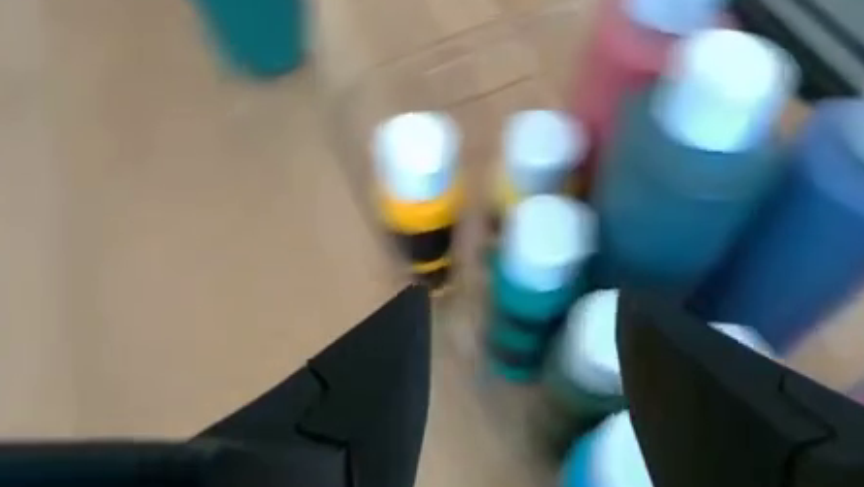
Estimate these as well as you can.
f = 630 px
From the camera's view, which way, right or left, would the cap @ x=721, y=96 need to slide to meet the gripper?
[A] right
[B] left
B
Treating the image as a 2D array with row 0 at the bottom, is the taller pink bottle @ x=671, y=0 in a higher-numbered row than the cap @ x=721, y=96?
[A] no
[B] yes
B
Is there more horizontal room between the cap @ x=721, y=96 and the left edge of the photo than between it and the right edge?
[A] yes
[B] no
A
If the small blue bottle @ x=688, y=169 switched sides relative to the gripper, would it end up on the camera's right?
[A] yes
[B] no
B
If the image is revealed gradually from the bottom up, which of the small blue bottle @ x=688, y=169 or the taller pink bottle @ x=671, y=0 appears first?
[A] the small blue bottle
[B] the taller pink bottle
A
